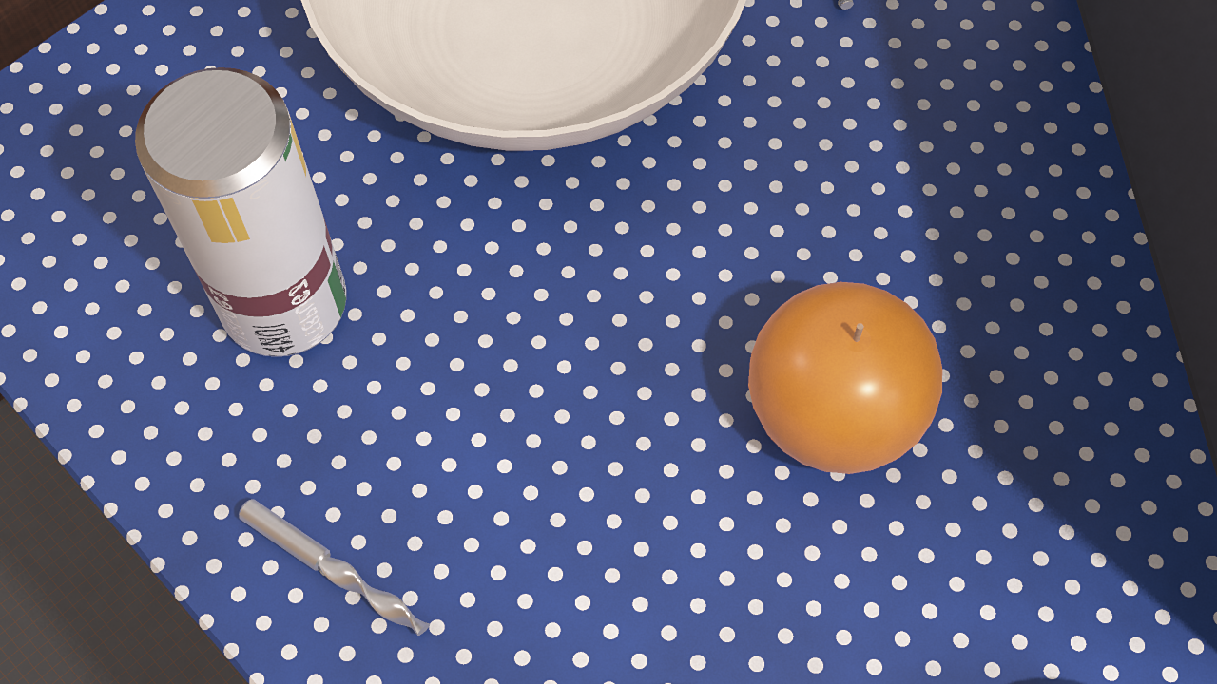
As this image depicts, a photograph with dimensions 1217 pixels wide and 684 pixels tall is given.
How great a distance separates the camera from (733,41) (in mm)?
723

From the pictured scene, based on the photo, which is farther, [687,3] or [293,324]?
[687,3]

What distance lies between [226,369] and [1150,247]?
388mm

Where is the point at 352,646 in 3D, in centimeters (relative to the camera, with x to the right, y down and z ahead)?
(-9.7, 11.5, 60.3)

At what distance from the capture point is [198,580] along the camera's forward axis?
0.615 m

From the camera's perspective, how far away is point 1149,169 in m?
0.651

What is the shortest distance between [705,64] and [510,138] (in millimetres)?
85

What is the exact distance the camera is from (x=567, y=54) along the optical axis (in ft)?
2.348

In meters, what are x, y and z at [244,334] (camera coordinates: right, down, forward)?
(-0.145, -0.003, 0.637)

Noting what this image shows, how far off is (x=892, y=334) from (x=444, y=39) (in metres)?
0.260

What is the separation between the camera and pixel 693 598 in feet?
2.001

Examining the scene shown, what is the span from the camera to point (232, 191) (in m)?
0.539

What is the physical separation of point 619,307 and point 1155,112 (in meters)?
0.226

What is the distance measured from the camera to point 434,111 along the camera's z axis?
0.687 m

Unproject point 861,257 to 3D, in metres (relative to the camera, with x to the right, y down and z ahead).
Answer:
(0.107, -0.035, 0.674)

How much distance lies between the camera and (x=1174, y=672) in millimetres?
596

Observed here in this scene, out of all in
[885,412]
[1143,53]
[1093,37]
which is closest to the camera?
[885,412]

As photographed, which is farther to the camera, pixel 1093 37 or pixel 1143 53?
pixel 1093 37

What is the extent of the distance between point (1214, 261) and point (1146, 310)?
8.8 cm

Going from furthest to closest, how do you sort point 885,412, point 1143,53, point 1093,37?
point 1093,37 > point 1143,53 > point 885,412

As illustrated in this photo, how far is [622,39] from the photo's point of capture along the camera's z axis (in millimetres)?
719

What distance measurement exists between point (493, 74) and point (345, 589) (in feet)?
0.790

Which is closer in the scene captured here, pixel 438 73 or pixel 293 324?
pixel 293 324
